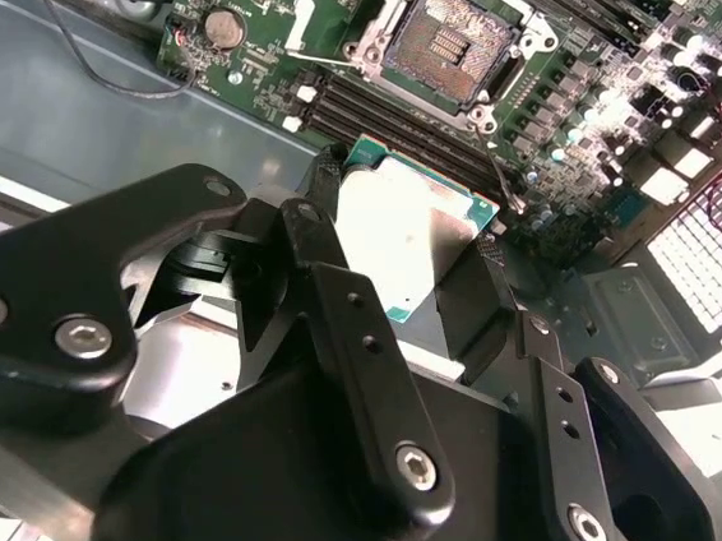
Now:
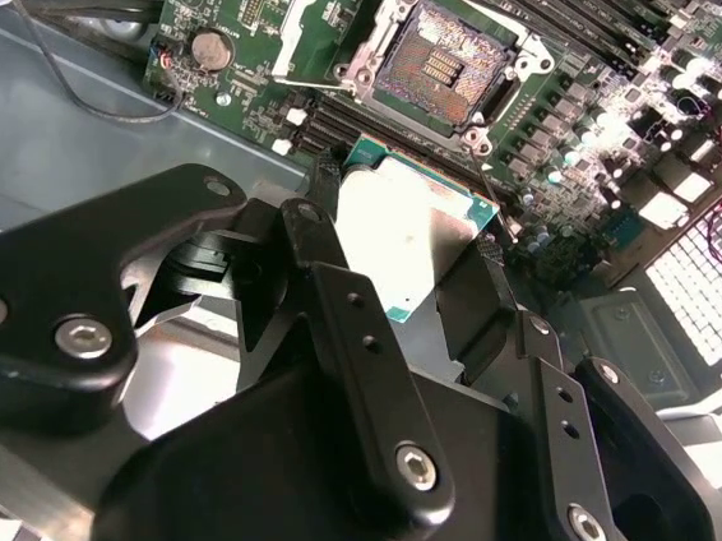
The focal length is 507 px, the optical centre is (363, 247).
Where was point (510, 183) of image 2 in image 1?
[515, 161]
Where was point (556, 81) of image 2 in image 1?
[560, 59]
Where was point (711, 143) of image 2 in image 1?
[711, 120]
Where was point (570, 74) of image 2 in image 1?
[574, 52]
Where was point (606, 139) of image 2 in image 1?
[608, 117]
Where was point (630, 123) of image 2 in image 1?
[632, 101]
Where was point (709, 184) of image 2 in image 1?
[709, 160]
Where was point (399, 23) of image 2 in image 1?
[407, 1]
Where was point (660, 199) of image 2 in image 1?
[661, 175]
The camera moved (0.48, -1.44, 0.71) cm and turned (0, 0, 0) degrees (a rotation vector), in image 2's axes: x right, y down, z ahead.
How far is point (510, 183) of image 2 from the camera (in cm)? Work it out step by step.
Same point in image 1: (515, 161)
Lens distortion: small
Corrected for the turn = (515, 161) rotated by (0, 0, 0) degrees = (515, 161)
Parallax in y = 161 - 183 = -22 px
Pixels from centre = 161 - 247 = -86 px
Depth = (focal length * move down - pixels from centre * move ahead) / parallax = (507 * (-1.44) - (-86) * 0.71) / (-22) = (-730.08 - (-61.06)) / (-22) = -669.02 / (-22) = 30.4 cm
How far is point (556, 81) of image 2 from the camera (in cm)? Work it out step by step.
Same point in image 1: (560, 59)
Lens distortion: small
Corrected for the turn = (560, 59) rotated by (0, 0, 0) degrees = (560, 59)
Parallax in y = 59 - 81 = -22 px
Pixels from centre = 59 - 247 = -188 px
Depth = (focal length * move down - pixels from centre * move ahead) / parallax = (507 * (-1.44) - (-188) * 0.71) / (-22) = (-730.08 - (-133.48)) / (-22) = -596.6 / (-22) = 27.1 cm
